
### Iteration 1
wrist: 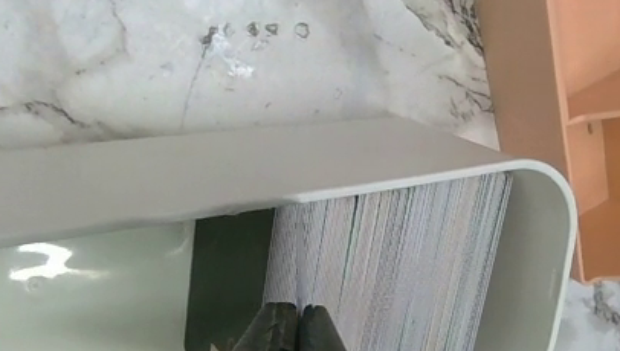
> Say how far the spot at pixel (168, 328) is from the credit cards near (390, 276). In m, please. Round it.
approx. 0.09 m
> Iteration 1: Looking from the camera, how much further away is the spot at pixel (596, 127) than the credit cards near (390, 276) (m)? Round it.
approx. 0.11 m
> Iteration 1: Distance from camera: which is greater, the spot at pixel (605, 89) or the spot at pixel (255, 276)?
the spot at pixel (605, 89)

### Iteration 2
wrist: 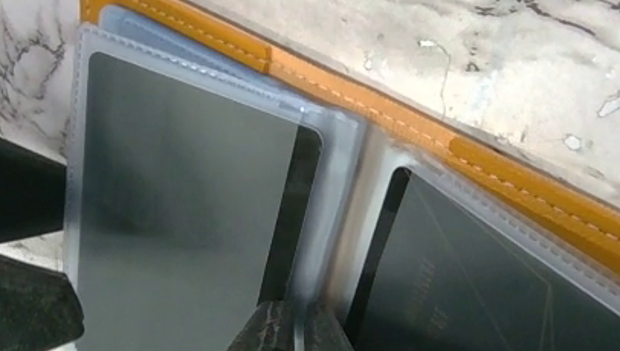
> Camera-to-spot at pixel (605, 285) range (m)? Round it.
approx. 0.10 m
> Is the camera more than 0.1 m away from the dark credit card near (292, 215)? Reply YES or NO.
YES
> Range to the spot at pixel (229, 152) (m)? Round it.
approx. 0.14 m
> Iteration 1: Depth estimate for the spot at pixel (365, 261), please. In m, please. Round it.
approx. 0.21 m
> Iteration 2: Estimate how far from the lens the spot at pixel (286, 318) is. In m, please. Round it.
approx. 0.14 m

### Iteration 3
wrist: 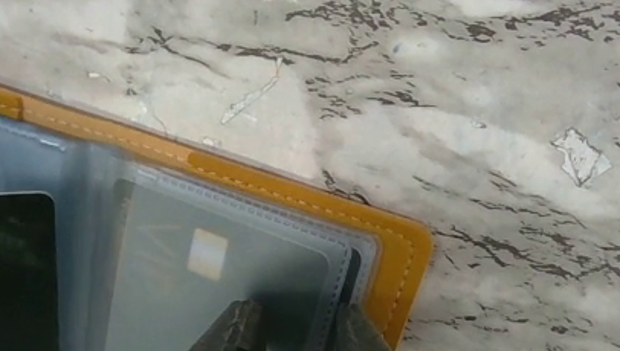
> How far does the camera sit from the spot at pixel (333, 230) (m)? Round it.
approx. 0.15 m

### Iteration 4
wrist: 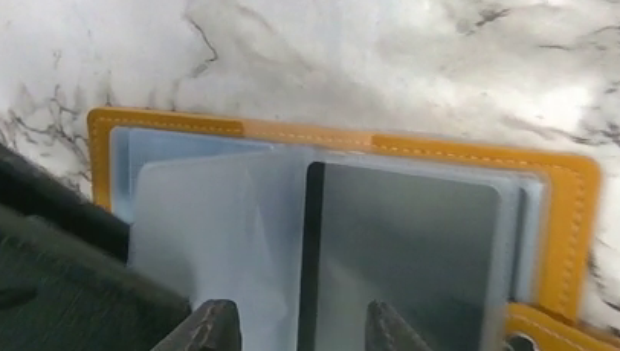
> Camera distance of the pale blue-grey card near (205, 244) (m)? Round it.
approx. 0.16 m
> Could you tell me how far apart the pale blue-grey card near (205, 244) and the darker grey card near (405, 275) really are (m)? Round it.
approx. 0.05 m

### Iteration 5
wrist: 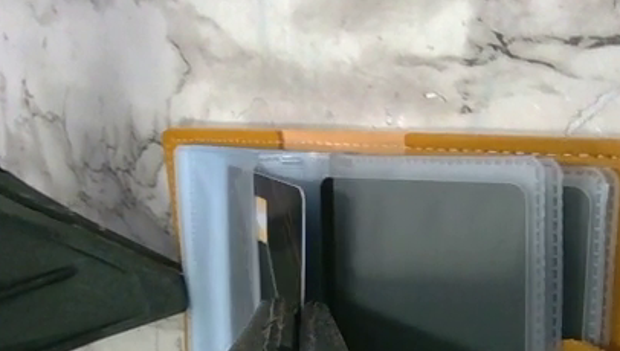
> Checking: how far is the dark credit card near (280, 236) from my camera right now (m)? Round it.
approx. 0.17 m
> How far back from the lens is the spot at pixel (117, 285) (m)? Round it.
approx. 0.21 m
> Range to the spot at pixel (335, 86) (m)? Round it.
approx. 0.17 m
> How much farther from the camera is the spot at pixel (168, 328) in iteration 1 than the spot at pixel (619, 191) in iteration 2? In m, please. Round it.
0.15 m
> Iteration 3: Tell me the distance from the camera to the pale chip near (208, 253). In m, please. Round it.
approx. 0.15 m
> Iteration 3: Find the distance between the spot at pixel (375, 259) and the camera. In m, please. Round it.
approx. 0.15 m
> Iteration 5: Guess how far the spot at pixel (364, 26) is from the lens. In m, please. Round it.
approx. 0.16 m
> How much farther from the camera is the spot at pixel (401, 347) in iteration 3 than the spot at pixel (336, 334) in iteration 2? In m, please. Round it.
0.04 m
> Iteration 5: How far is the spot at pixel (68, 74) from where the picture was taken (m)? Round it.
approx. 0.29 m
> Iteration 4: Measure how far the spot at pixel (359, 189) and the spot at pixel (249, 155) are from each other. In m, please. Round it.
approx. 0.03 m
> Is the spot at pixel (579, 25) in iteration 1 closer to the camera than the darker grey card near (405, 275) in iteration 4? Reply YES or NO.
NO
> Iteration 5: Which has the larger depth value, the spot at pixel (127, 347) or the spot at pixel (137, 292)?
the spot at pixel (127, 347)
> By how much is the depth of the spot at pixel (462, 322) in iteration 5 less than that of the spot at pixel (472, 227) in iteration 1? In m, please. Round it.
0.08 m
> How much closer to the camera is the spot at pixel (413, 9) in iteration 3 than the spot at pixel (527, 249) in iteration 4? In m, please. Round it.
0.03 m
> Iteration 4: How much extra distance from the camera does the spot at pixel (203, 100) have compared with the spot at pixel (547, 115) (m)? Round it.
approx. 0.05 m
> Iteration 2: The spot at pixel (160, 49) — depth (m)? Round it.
approx. 0.15 m
